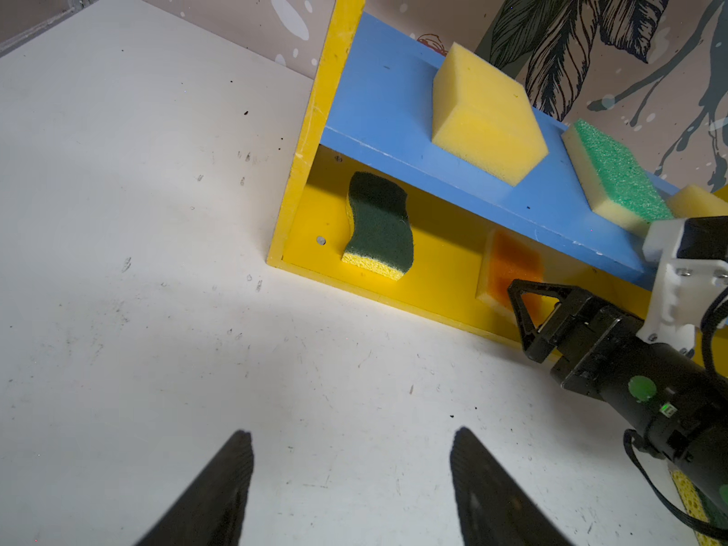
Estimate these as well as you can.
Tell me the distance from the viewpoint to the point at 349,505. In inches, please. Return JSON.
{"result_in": 8.4}
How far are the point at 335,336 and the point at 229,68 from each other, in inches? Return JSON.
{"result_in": 14.7}
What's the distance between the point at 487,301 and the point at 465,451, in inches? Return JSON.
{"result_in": 11.1}
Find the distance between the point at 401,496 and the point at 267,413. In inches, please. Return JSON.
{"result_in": 4.4}
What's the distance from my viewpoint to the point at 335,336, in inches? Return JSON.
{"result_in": 10.6}
